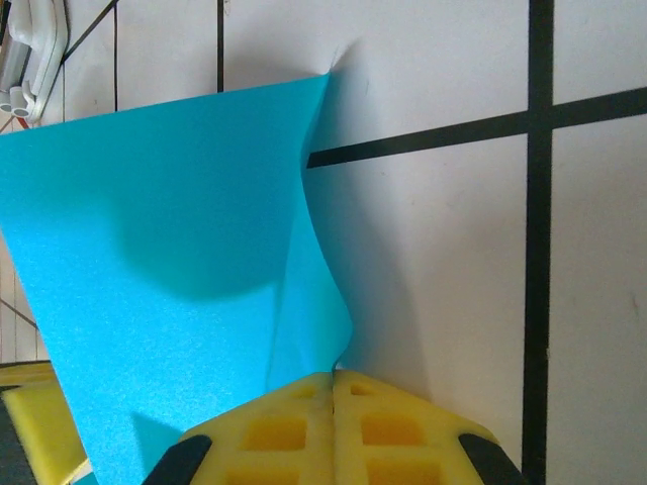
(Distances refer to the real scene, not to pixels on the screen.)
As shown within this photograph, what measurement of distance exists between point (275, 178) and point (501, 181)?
0.05 m

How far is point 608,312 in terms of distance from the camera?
0.201 feet

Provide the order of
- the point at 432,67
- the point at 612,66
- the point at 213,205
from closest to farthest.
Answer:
the point at 612,66 < the point at 432,67 < the point at 213,205

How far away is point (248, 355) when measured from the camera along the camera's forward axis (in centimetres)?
11.0

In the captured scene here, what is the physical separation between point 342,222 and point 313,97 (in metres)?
0.03

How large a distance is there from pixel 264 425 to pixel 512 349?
46 millimetres

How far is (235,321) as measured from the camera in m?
0.11

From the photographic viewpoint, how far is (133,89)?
18.7 centimetres

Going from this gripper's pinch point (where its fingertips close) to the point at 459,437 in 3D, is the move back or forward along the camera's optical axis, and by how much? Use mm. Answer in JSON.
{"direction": "back", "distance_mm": 31}

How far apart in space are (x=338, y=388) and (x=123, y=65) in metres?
0.20

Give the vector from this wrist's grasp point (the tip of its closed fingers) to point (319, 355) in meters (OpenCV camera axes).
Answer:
(-0.003, -0.007, 0.009)

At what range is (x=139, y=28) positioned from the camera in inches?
7.19

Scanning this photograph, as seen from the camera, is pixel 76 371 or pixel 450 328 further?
pixel 76 371

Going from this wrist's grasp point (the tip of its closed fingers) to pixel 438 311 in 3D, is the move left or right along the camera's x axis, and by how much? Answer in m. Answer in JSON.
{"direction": "right", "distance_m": 0.021}

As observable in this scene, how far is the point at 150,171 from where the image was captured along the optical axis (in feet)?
0.34

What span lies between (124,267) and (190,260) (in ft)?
0.06

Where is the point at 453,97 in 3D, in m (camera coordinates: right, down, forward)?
(0.026, -0.029, 0.078)

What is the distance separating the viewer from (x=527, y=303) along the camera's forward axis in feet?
0.23

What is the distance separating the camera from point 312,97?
0.10 meters

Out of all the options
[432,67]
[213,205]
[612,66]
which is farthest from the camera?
[213,205]

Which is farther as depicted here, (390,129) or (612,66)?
(390,129)

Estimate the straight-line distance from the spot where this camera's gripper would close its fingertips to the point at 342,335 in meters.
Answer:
0.01

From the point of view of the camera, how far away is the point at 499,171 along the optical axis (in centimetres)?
7.2

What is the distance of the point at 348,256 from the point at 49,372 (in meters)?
0.13

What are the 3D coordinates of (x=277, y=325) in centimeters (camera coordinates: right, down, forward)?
(-1.2, 2.1, 10.8)

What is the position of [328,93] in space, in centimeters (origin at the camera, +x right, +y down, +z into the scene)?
(0.1, -3.9, 10.1)
